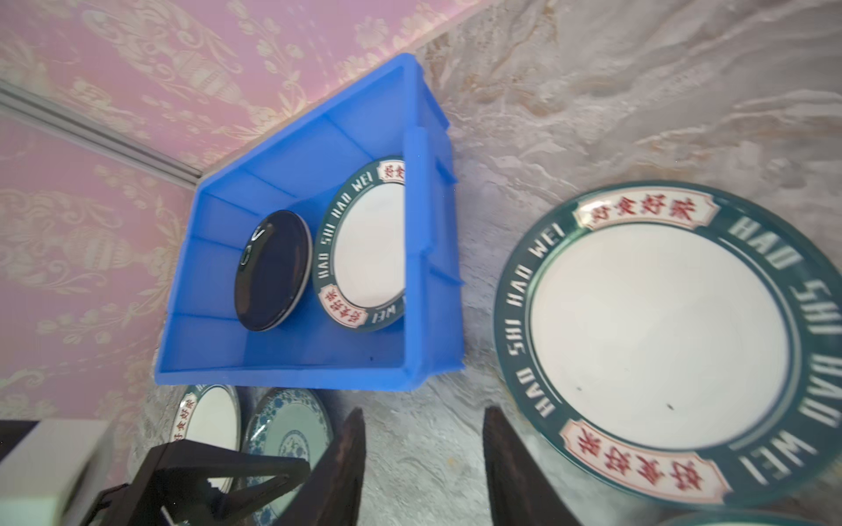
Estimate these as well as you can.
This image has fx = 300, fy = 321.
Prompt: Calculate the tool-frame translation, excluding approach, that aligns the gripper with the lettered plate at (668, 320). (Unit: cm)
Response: Right 15.9 cm / down 3.2 cm.

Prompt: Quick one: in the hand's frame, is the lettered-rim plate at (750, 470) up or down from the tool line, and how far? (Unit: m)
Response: Down 0.072 m.

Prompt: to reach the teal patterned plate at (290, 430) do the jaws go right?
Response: No.

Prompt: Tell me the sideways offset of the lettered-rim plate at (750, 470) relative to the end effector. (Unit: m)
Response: Right 0.168 m.

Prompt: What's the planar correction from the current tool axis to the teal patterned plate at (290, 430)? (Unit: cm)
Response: Left 14.8 cm / down 23.0 cm.

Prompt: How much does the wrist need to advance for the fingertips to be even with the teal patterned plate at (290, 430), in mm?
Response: ~157 mm.

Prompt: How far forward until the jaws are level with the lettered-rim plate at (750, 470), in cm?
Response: ~2.5 cm.

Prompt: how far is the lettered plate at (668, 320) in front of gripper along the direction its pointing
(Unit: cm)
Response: ~8.9 cm.

